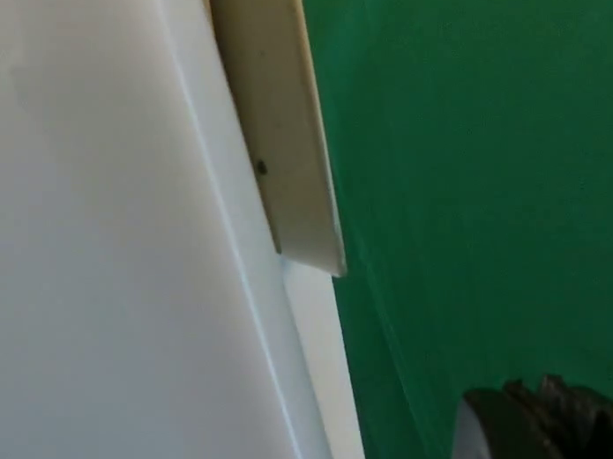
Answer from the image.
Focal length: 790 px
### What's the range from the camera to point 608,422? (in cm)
About 10.3 centimetres

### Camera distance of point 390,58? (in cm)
About 63.3 centimetres

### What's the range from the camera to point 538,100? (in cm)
About 64.6 centimetres

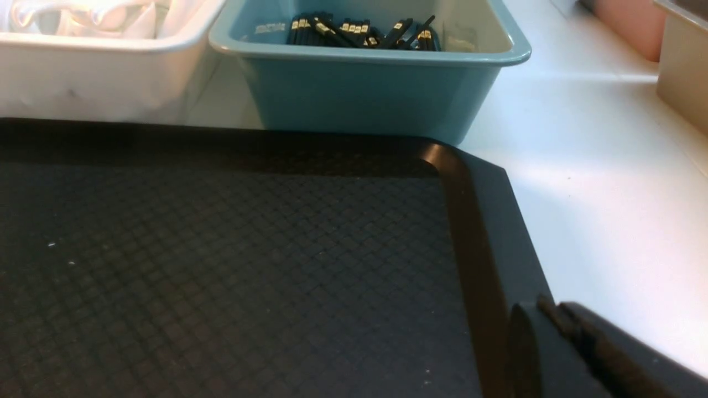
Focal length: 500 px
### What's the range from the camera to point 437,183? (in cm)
About 38.5 centimetres

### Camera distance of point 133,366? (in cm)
About 25.4 centimetres

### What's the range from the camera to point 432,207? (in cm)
About 36.3 centimetres

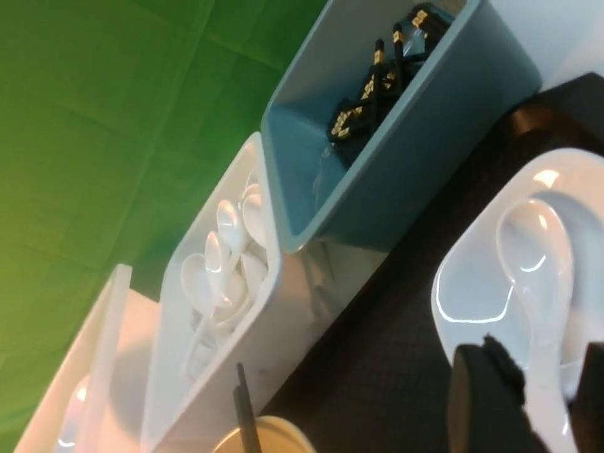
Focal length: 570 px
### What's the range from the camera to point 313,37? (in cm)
About 61.5 centimetres

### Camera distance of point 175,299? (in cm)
About 66.8 centimetres

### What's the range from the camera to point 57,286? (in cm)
About 76.4 centimetres

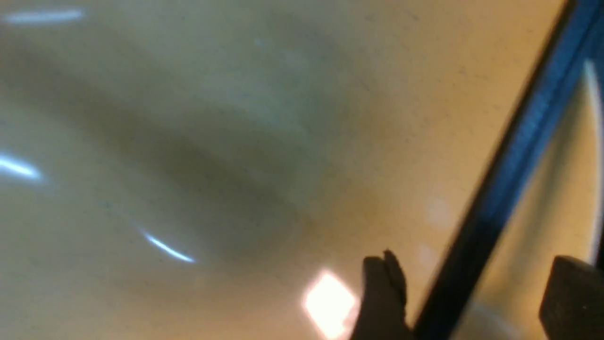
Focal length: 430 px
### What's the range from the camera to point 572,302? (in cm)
About 10.0 centimetres

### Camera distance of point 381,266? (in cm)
About 10.4 centimetres

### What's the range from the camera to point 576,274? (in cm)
About 9.8 centimetres

